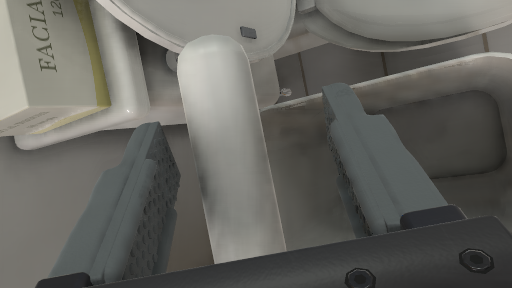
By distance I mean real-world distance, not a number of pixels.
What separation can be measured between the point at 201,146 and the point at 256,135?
0.066ft

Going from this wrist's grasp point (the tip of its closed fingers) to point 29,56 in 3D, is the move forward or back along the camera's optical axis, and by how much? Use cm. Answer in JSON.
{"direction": "forward", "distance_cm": 12.8}

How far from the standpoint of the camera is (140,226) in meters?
0.110

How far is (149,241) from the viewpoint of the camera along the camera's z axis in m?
0.116

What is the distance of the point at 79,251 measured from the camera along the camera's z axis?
0.092 meters

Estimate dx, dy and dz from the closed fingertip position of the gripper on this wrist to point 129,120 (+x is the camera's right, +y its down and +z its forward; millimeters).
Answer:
(-112, -17, 191)

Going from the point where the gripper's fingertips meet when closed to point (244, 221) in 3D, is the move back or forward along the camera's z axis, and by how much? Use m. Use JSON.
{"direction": "back", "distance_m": 0.021}

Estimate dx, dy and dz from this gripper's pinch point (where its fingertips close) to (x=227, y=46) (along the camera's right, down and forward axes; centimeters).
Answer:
(-0.6, -3.1, -1.8)

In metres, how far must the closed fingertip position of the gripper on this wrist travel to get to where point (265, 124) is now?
0.315

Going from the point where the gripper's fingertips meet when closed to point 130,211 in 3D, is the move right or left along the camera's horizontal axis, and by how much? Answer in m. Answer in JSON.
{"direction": "left", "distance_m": 0.031}

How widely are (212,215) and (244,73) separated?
0.053m

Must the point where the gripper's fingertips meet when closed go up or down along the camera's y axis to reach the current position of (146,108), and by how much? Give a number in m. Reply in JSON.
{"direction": "up", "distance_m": 0.028}

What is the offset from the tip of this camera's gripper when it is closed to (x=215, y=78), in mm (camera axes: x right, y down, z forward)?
(-10, -19, -21)

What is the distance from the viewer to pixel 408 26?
0.496 m

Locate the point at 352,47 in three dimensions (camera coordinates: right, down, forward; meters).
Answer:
(0.145, -0.145, 0.565)

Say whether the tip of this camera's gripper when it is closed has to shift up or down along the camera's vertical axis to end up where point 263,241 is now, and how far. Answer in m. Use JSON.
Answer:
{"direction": "down", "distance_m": 0.039}

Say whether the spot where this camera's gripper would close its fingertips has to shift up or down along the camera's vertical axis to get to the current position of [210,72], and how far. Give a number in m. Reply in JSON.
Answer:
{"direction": "up", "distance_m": 0.021}

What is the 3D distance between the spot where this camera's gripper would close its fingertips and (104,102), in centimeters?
22.1

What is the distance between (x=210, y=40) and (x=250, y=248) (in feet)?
0.248

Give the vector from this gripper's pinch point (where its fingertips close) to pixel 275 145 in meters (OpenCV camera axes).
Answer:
(0.030, 0.006, 0.356)
